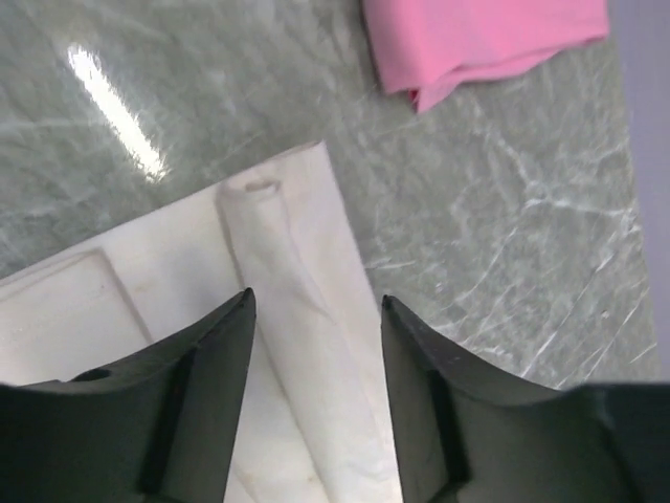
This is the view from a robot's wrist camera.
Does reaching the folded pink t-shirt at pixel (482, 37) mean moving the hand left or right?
Right.
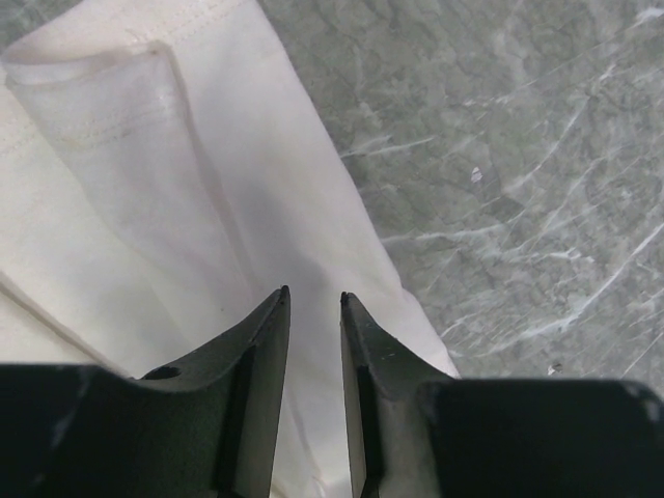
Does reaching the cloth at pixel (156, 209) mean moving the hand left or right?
Left.
